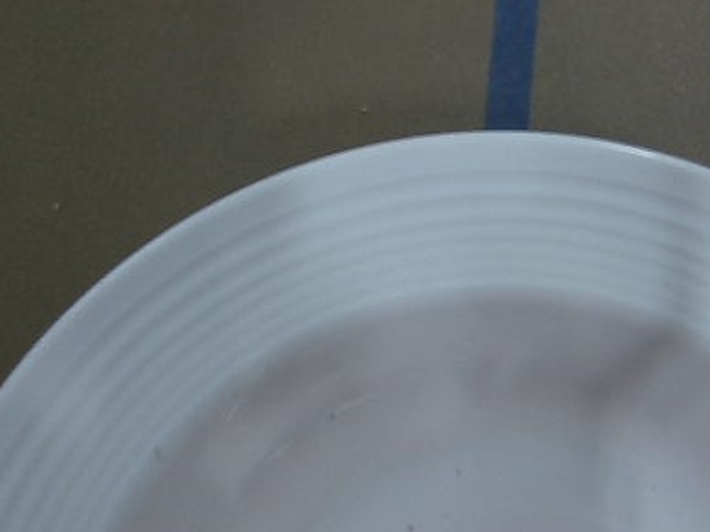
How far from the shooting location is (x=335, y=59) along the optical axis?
7.68 inches

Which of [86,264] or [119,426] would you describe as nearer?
[119,426]

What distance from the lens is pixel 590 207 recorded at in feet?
0.508

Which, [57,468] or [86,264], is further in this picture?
[86,264]

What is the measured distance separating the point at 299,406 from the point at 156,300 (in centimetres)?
3.6

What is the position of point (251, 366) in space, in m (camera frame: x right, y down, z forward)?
(-0.020, 0.020, 0.166)

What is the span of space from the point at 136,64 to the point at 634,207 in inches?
4.54

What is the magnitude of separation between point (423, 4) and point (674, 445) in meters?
0.111

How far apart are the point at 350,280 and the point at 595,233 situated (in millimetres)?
47

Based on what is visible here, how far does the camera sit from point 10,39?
20.1 centimetres

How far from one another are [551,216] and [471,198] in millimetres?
15

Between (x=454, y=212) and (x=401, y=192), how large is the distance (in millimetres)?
11

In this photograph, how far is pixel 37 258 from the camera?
0.195m

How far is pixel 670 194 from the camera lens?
15.2cm

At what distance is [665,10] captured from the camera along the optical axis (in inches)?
7.50

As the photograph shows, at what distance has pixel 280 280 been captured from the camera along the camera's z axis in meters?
0.162

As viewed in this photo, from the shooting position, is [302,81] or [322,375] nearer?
[322,375]

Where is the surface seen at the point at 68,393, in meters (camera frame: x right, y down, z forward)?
(-0.053, 0.024, 0.161)

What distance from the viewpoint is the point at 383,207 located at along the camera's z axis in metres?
0.159

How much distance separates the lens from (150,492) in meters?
0.167

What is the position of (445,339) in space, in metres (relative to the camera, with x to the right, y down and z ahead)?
(0.018, 0.015, 0.168)
